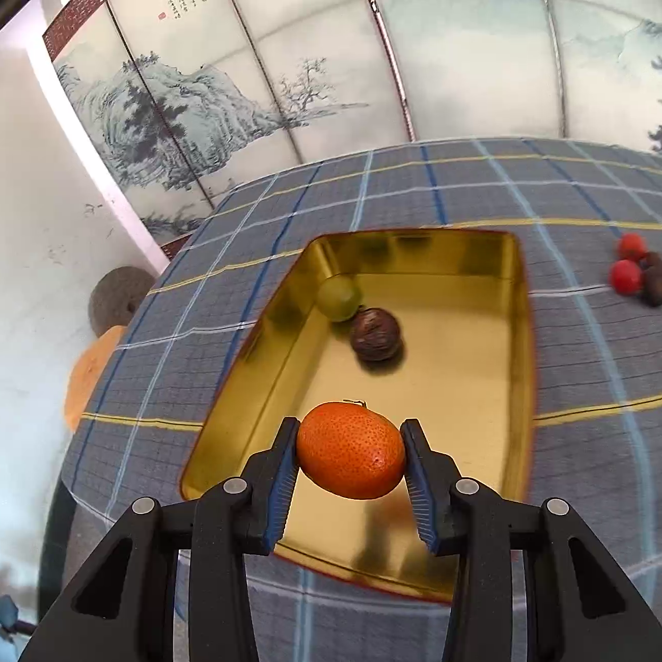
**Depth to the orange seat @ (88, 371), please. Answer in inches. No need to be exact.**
~27 in.

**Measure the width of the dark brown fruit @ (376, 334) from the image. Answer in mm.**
~35 mm.

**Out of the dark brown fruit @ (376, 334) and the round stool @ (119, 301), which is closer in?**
The dark brown fruit.

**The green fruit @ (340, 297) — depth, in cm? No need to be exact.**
~24 cm.

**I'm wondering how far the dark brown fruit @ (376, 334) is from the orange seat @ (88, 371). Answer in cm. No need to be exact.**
~91 cm.

